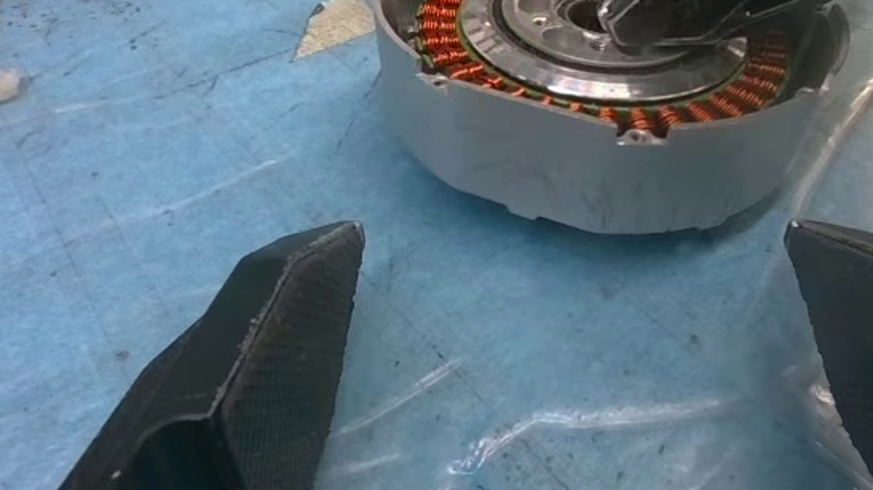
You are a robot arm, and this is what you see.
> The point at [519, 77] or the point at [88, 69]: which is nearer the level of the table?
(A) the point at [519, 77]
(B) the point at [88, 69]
B
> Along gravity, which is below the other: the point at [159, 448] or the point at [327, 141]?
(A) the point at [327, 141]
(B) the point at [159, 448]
A
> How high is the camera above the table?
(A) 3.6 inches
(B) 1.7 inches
A
